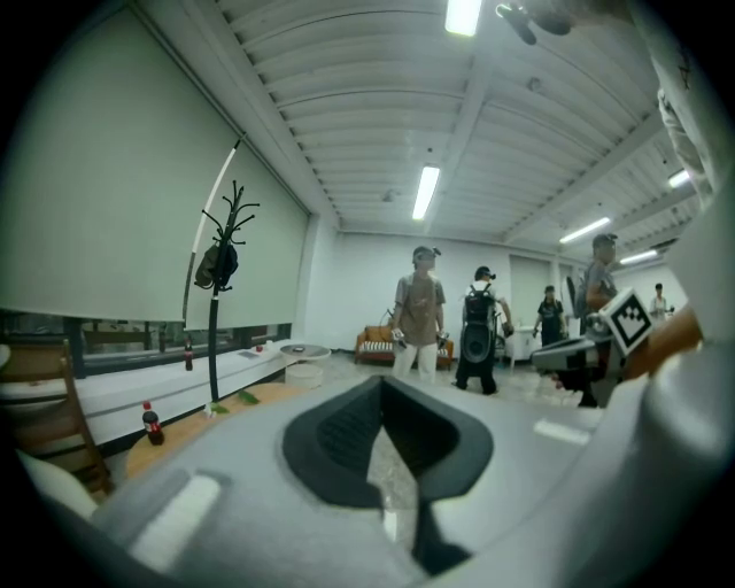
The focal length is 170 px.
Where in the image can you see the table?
[195, 426]

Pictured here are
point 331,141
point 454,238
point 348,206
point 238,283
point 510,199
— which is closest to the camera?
point 238,283

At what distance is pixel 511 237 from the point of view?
3.131 m

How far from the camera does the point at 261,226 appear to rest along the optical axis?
1755mm

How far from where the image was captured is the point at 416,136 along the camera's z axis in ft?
5.053

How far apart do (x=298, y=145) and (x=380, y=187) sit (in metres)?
1.357

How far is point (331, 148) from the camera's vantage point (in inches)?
70.74

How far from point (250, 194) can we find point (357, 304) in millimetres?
2707

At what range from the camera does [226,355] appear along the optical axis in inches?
54.11

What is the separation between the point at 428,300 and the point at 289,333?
2283 mm

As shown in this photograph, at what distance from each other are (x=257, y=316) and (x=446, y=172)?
287.9 centimetres

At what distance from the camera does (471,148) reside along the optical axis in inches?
61.10

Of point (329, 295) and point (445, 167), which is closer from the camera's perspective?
point (445, 167)

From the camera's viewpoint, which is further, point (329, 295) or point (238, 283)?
point (329, 295)

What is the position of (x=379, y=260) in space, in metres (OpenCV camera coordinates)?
(0.047, -0.589, 3.729)

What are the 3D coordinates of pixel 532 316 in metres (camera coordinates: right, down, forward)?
(3.775, 0.717, 3.378)

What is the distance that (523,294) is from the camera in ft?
11.344

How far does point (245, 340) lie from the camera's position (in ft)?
5.539
